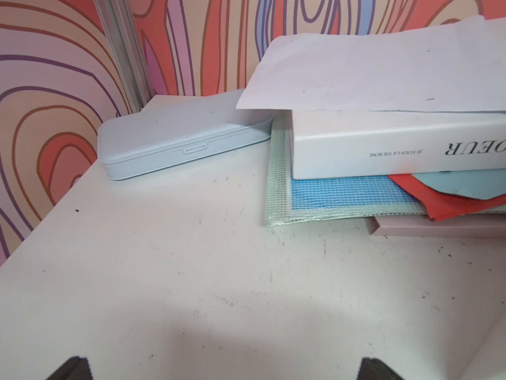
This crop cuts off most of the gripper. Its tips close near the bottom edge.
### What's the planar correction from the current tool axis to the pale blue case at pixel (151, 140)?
For a straight-on approach to the pale blue case at pixel (151, 140), shift the end effector 9 cm to the left and 4 cm up.

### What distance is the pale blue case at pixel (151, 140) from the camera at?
The depth of the pale blue case at pixel (151, 140) is 28 cm.

